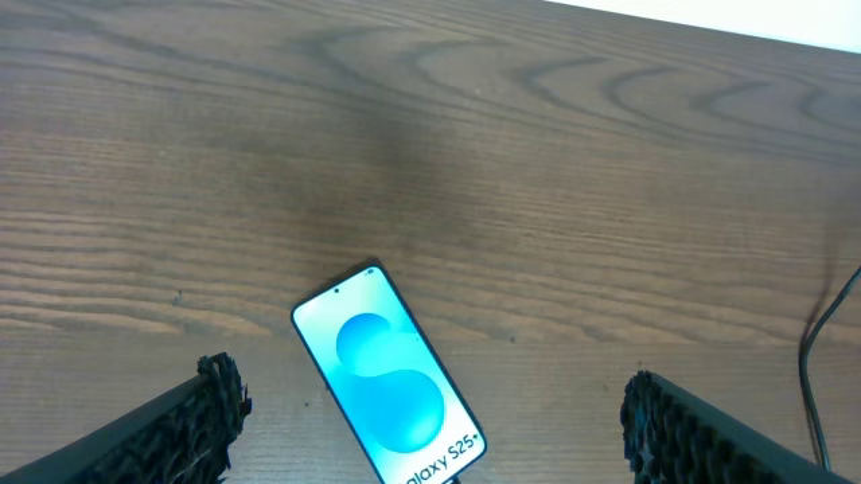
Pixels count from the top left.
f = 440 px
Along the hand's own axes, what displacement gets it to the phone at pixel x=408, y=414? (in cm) Left 1.7 cm, down 17.0 cm, forward 15.0 cm
